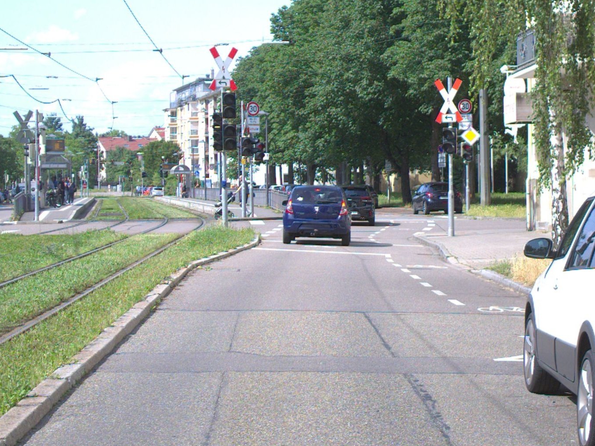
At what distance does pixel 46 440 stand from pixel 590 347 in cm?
317

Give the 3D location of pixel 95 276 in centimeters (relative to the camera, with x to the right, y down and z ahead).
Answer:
(-311, 83, 2325)

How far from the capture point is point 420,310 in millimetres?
18407

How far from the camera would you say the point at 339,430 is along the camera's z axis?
30.8 ft

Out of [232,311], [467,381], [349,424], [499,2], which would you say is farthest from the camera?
[499,2]

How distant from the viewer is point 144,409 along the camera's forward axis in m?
10.1

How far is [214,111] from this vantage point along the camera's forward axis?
141 feet

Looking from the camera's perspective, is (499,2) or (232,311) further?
(499,2)

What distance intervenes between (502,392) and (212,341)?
13.2ft

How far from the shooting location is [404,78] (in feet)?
247

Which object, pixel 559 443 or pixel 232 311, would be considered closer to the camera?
pixel 559 443

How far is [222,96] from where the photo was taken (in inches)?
1676

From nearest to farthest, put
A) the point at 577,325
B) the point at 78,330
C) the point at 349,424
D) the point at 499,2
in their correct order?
the point at 577,325, the point at 349,424, the point at 78,330, the point at 499,2

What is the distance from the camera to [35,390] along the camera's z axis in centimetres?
1001

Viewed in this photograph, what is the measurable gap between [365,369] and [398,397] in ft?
4.83

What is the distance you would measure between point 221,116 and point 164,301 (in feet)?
79.2

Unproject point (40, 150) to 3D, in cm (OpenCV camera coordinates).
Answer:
(-1187, -335, 6976)

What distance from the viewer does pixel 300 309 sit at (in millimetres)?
18115

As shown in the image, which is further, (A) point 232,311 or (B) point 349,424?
(A) point 232,311

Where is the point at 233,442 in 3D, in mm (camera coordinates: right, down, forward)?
(-371, 1271, 8808)

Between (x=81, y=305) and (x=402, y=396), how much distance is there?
8.14 m

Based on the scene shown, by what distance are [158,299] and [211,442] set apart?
30.6ft

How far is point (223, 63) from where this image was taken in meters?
42.4
